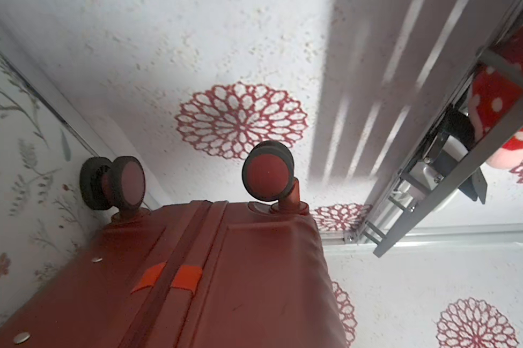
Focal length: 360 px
The wheel near 270,158 is how far from the camera? [mm] Reply in plain English. The depth is 340 mm.
Before I do anything, I need to know how wide the wheel near 270,158 is. [mm] Reply in plain English. About 49 mm.
